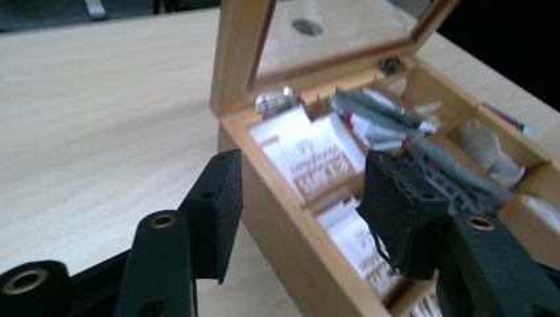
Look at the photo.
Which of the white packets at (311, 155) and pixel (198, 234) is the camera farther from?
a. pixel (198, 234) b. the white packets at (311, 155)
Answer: b
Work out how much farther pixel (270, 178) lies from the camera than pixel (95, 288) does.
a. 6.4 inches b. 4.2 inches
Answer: b
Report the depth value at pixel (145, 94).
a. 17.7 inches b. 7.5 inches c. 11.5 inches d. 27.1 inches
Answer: c
